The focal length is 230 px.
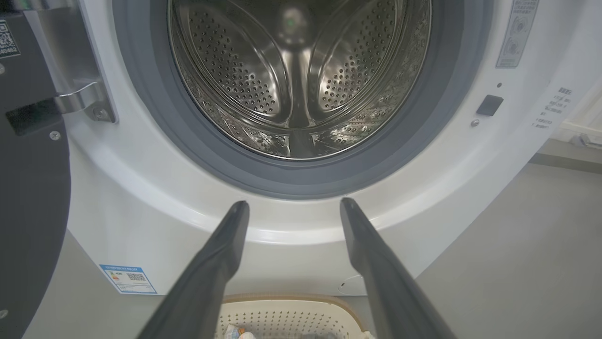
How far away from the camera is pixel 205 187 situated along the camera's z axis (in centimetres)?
28.1

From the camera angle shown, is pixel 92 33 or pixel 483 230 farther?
pixel 483 230

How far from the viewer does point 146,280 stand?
0.380m

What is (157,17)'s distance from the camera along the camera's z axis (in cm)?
17.2

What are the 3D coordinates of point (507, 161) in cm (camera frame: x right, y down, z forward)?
(25.5, -0.3, 28.0)

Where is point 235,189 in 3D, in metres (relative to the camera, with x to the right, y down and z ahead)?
(-0.082, 0.032, 0.289)

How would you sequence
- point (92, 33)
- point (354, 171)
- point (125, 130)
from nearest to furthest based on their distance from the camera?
1. point (92, 33)
2. point (125, 130)
3. point (354, 171)

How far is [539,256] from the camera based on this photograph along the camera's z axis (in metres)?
0.708

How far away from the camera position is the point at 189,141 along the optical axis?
0.777 feet

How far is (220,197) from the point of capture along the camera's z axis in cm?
29.4

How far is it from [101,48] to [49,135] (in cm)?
7.7

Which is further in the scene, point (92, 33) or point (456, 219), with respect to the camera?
point (456, 219)

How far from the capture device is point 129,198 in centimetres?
26.0

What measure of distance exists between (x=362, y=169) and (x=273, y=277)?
10.15 inches

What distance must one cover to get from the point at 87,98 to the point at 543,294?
1019 mm

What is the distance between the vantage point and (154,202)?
0.271m

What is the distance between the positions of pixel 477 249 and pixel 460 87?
68.4cm
